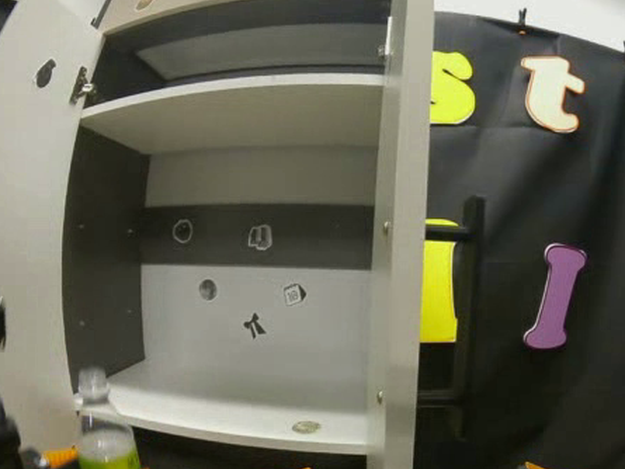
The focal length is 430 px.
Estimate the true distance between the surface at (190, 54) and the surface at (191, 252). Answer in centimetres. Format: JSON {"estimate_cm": 42.9}
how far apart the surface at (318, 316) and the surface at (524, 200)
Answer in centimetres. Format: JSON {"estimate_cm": 56.1}
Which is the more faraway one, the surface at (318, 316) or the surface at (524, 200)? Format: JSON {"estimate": "surface at (524, 200)"}
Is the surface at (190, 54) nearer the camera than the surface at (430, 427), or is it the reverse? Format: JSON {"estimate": "surface at (190, 54)"}
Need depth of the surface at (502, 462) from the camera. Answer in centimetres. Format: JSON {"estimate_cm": 84.3}
